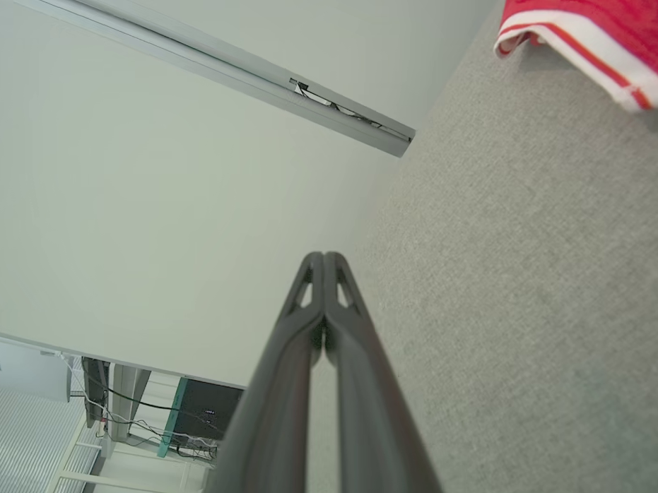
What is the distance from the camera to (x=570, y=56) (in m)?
0.15

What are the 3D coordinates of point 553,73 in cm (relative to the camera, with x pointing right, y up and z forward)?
(13.5, 10.4, 20.3)

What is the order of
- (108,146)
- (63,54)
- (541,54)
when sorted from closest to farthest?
(541,54) < (63,54) < (108,146)

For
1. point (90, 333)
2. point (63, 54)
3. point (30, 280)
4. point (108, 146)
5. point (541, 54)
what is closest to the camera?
point (541, 54)

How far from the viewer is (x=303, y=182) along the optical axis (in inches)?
29.06

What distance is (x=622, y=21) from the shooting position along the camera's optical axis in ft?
0.41

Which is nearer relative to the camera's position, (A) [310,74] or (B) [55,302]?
(A) [310,74]

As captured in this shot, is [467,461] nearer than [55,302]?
Yes

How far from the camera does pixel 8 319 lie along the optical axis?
39.58 inches

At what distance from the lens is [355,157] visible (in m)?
0.70

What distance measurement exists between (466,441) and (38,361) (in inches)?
60.71

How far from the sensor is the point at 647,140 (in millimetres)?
140

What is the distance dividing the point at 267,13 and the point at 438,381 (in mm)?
591

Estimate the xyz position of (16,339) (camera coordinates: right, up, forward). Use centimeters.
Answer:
(-98.0, -29.2, 104.4)

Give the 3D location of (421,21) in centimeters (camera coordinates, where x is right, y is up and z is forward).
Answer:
(15.0, 36.7, 55.1)

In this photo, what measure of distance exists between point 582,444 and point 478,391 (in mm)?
56

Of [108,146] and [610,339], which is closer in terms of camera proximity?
[610,339]

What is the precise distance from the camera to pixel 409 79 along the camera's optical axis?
609 millimetres

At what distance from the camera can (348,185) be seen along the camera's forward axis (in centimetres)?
74.2

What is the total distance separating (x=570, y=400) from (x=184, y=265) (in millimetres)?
884

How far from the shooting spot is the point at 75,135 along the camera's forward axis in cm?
67.5

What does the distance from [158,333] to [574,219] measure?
3.710ft
